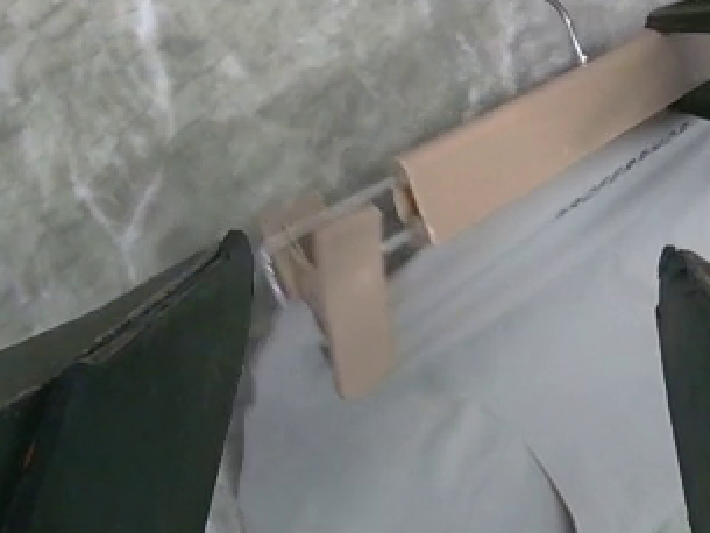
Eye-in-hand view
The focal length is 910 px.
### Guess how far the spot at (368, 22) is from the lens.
371 millimetres.

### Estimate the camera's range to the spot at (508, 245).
387 millimetres.

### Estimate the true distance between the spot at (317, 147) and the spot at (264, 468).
120 millimetres.

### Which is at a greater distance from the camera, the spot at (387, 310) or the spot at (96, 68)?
The spot at (96, 68).

